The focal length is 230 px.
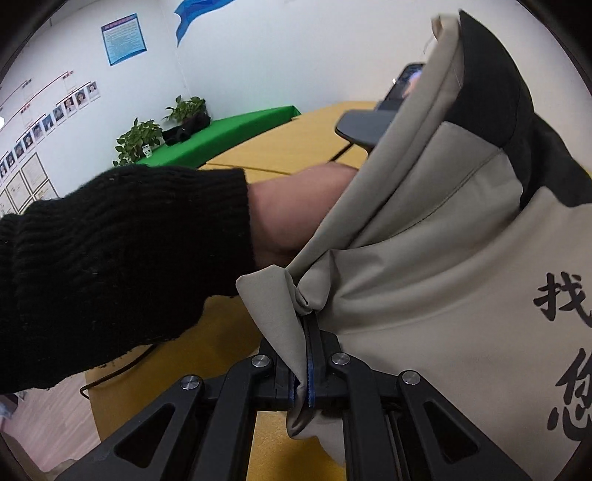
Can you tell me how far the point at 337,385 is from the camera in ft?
0.227

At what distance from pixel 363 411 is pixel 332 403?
0.051ft

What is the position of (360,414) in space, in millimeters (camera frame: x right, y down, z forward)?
(19, 46, 52)

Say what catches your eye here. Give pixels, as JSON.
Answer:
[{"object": "stand", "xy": [370, 126]}, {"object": "black cable", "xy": [122, 366]}, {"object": "garment", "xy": [426, 278]}, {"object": "green-covered table", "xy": [222, 137]}, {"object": "black sleeve", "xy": [111, 266]}]

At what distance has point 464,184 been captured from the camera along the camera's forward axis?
79mm

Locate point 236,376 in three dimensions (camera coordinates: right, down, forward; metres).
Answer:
(-0.020, 0.042, 0.068)

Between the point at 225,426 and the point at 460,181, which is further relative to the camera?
the point at 460,181

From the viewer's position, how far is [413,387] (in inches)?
2.39

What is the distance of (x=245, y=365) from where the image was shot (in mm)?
74

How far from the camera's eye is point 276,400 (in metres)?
0.065

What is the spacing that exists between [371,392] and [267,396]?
0.034m

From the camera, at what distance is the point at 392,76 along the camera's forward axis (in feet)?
2.245

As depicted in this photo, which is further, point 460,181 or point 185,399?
point 460,181

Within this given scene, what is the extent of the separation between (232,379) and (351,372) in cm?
4.1

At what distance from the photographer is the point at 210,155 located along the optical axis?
88.1cm

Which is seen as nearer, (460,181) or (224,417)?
(224,417)

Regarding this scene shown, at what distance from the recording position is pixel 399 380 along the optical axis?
0.066 meters

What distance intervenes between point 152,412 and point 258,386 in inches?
1.51
